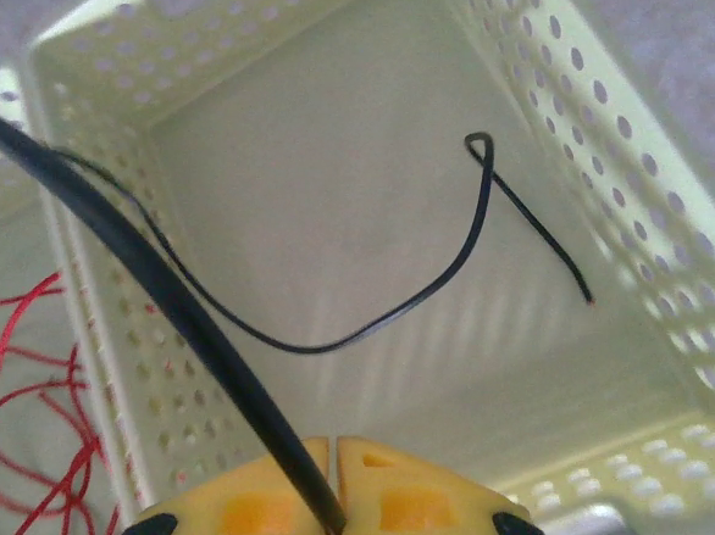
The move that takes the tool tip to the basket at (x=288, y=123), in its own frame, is 0.020 metres to the left, 0.035 metres up and 0.213 metres forward.
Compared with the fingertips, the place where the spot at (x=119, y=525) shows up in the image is lower.
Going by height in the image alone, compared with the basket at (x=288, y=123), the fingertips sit lower.
